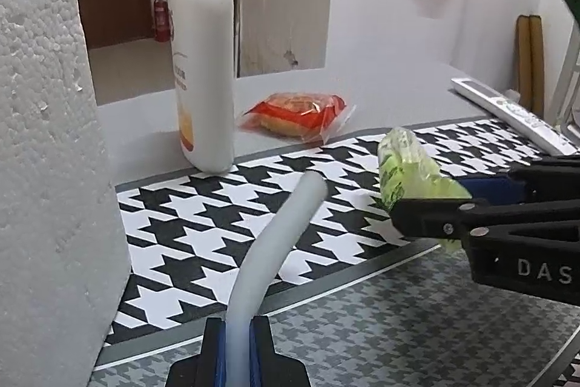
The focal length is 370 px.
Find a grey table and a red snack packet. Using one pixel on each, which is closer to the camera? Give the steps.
Grey table: at (384, 94), depth: about 37.7 cm
Red snack packet: at (296, 116), depth: about 28.7 cm
Comparison: 28.7 < 37.7
Answer: red snack packet
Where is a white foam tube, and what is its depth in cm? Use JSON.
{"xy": [269, 252], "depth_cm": 12.6}
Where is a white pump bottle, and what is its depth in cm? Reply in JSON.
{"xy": [201, 64], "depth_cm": 20.7}
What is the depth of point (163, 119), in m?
0.326
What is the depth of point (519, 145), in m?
0.316
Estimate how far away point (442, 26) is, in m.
1.287
